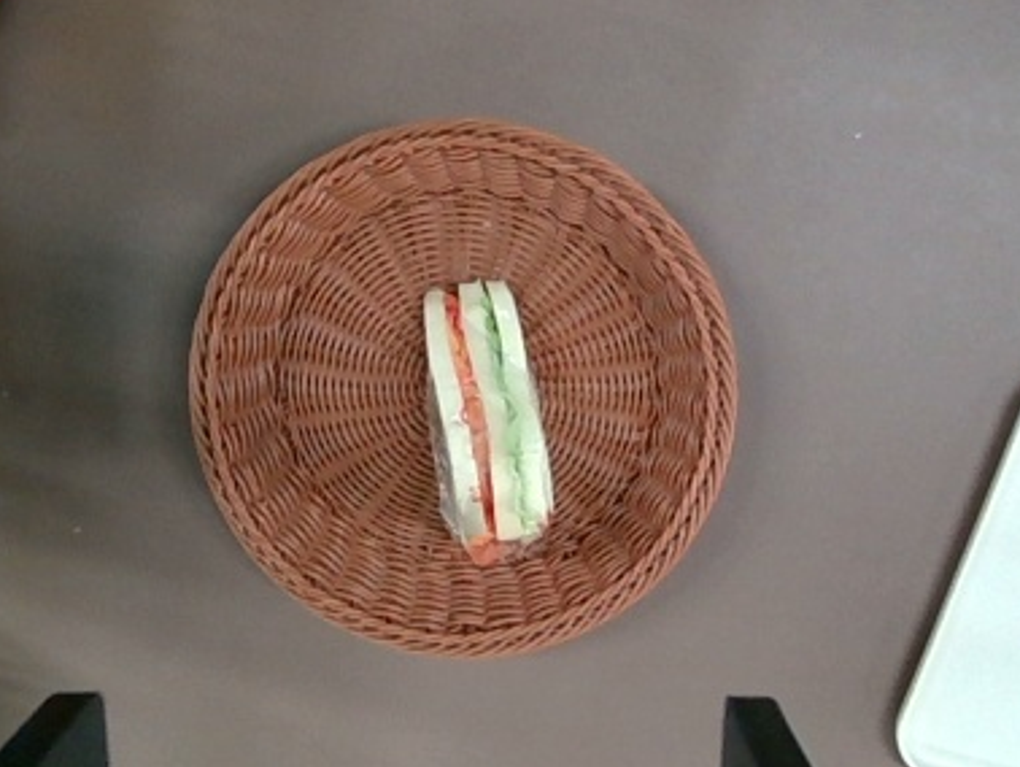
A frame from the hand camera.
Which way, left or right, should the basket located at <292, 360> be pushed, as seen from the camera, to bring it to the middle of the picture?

right

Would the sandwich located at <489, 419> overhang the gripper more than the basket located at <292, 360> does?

no

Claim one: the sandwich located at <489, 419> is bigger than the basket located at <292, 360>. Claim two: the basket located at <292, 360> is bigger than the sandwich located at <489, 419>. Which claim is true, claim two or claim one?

claim two

